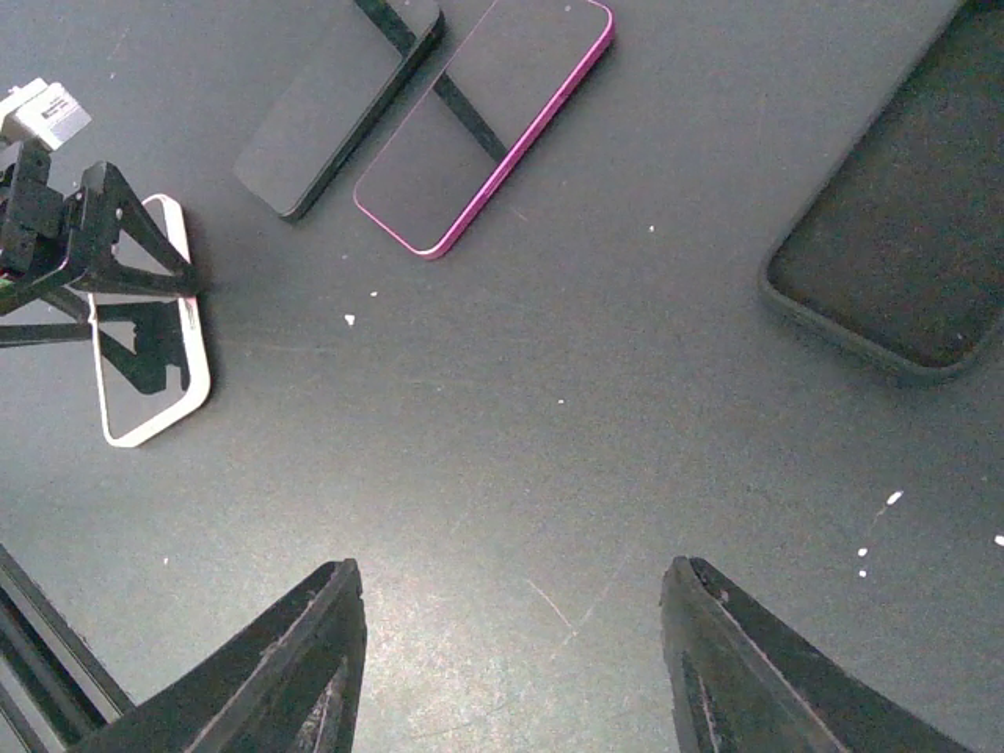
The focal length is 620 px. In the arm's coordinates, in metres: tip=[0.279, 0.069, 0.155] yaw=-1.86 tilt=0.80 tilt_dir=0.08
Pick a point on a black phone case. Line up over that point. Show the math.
Black phone case: at (912, 372)
Where the gripper would land: (651, 572)
Gap right in the image ≈ 0.093 m
Gap up in the image ≈ 0.066 m
Image right, in the arm's axes = (cos(yaw), sin(yaw)) = (cos(-1.86), sin(-1.86)) = (-0.285, -0.958)
Image up, in the arm's axes = (-sin(yaw), cos(yaw)) = (0.958, -0.285)
Move = gap right × image right + gap up × image up = 0.093 × (-0.285, -0.958) + 0.066 × (0.958, -0.285) = (0.037, -0.108) m
Goal = tip + move = (0.279, 0.069) + (0.037, -0.108) = (0.316, -0.039) m
Length of the move = √(0.037² + (-0.108)²) = 0.114 m
Lined up already (within 0.02 m)? 0.114 ≥ 0.02, so no
